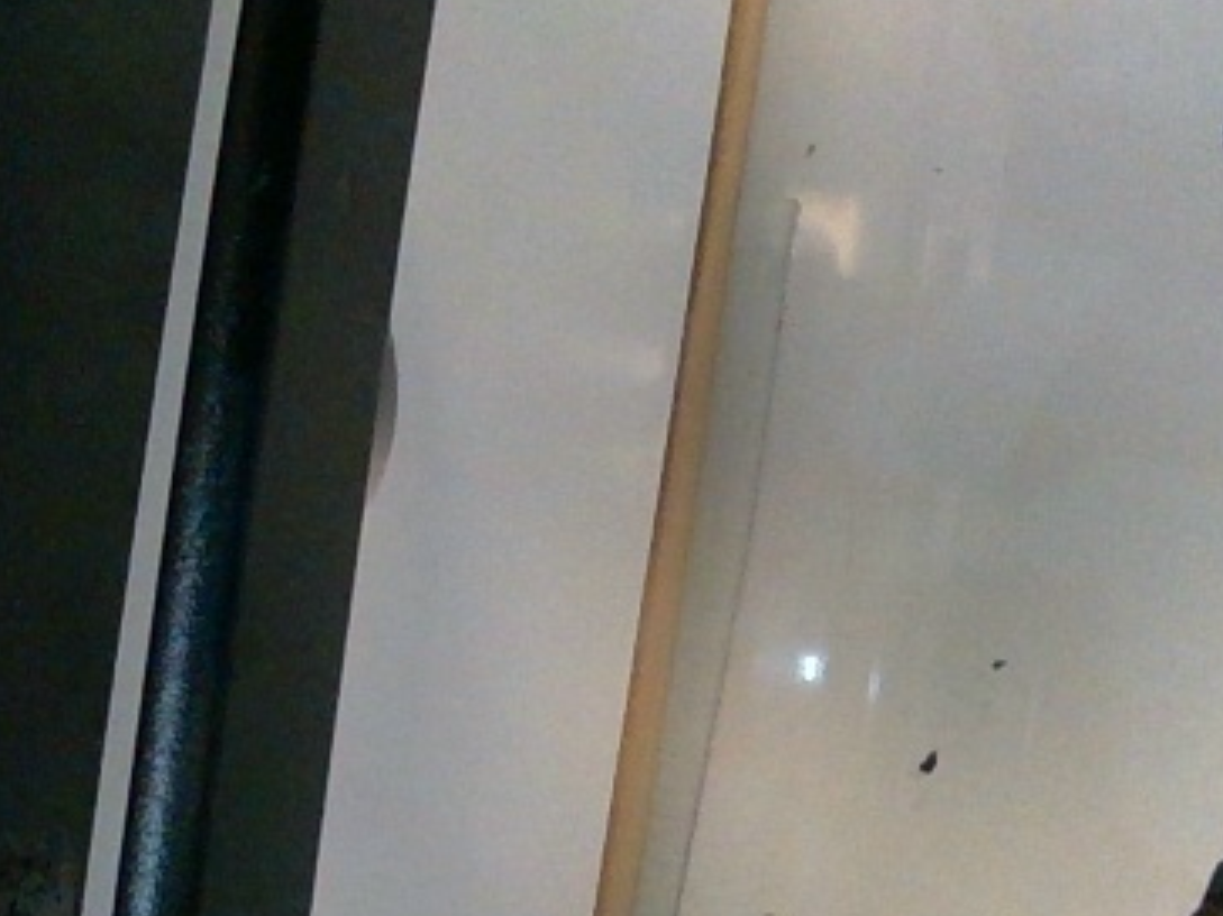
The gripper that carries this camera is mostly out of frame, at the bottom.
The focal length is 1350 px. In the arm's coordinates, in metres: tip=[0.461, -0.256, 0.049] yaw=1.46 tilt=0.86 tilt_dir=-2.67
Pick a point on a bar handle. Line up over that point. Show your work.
Bar handle: at (186, 574)
Spot straight below the gripper: (998, 879)
Offset right in the picture: about -0.011 m
Offset up in the picture: about 0.020 m
Picture right, in the arm's axes = (cos(yaw), sin(yaw)) = (cos(1.46), sin(1.46)) = (0.111, 0.994)
Picture up, in the arm's axes = (-sin(yaw), cos(yaw)) = (-0.994, 0.111)
Move = offset right * picture right + offset up * picture up = -0.011 * (0.111, 0.994) + 0.020 * (-0.994, 0.111) = (-0.021, -0.009) m
Goal = tip + move = (0.461, -0.256) + (-0.021, -0.009) = (0.440, -0.265) m
Length of the move = sqrt((-0.021)^2 + (-0.009)^2) = 0.023 m
Lined up to begin with (within 0.02 m)? 0.023 >= 0.02, so no
